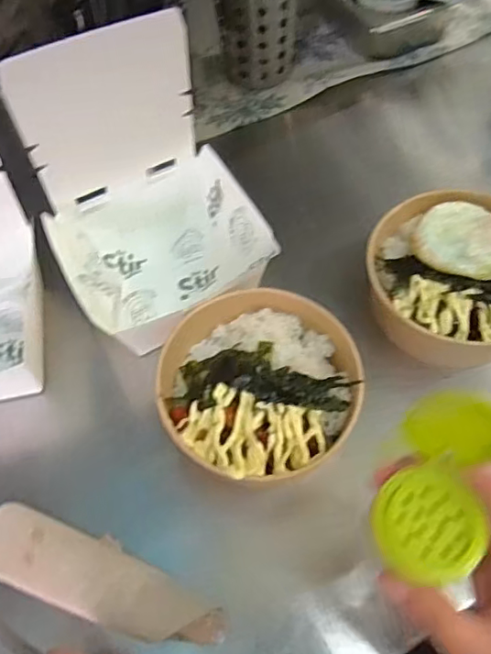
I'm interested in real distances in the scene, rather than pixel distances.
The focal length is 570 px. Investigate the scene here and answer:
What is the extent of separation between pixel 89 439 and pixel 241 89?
403mm

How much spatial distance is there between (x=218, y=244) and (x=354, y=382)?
17.8cm

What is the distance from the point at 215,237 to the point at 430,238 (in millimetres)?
182

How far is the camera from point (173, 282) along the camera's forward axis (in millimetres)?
499

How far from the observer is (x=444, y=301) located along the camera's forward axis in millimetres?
428

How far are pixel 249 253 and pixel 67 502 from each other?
10.24 inches

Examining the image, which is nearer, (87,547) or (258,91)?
(87,547)

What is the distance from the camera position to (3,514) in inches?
15.13

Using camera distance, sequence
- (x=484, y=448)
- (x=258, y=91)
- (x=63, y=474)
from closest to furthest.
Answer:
1. (x=484, y=448)
2. (x=63, y=474)
3. (x=258, y=91)

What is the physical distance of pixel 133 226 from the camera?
52.0cm

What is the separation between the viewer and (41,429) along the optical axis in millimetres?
474

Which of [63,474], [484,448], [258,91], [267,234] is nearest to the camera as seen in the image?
[484,448]

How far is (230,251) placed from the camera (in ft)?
1.574

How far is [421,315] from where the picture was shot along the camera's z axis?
431 mm

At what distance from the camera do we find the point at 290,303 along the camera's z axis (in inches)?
17.18

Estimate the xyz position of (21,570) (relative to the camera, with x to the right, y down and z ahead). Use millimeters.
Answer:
(-145, 157, 374)

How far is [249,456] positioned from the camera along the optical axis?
1.245ft

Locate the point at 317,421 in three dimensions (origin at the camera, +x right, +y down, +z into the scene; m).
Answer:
(0.049, 0.064, 0.395)

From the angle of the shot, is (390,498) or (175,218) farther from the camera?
(175,218)

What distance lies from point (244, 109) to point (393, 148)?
24.4cm

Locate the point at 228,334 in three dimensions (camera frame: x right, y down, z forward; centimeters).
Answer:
(-1.3, 0.6, 44.9)

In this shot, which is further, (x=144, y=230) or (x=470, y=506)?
(x=144, y=230)

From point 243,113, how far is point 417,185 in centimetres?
27.9
